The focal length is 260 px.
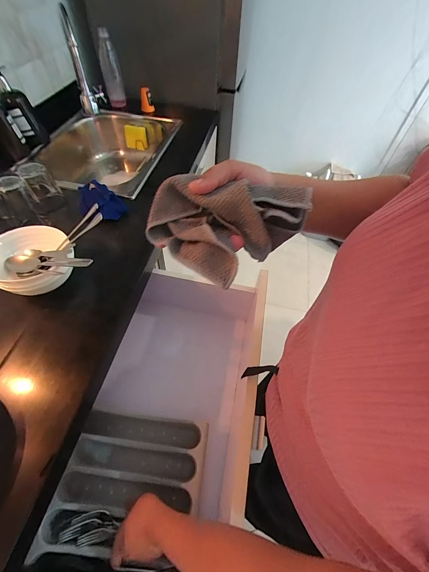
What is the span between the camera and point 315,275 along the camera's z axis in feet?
4.87

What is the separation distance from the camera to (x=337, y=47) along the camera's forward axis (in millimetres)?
1258

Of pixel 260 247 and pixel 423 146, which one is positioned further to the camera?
pixel 423 146

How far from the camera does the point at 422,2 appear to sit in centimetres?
104.3

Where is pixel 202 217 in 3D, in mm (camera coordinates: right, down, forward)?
(-13, -71, 271)

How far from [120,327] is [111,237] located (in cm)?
21.0

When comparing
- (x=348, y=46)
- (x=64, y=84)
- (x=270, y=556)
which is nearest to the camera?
(x=270, y=556)

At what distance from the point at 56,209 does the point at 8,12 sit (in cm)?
56.4

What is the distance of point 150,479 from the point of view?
1.604 feet

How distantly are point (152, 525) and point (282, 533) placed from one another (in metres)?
0.22

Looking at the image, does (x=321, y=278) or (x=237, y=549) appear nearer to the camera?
(x=237, y=549)

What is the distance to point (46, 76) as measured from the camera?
32.67 inches

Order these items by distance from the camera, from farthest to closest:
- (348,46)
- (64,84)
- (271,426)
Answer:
1. (348,46)
2. (64,84)
3. (271,426)

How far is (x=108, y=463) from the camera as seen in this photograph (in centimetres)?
52.5

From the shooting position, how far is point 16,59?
29.14 inches

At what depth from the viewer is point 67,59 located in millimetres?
896

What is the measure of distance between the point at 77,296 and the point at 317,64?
1.51 metres

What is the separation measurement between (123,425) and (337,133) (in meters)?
1.83

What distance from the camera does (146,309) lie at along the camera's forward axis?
746 millimetres

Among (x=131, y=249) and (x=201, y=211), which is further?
(x=131, y=249)

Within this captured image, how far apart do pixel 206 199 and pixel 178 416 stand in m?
0.53

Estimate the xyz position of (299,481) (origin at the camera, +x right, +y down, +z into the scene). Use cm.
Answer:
(10.7, 25.0, 32.2)

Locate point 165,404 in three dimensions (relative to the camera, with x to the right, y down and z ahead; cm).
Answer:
(-12.1, 29.4, 62.6)
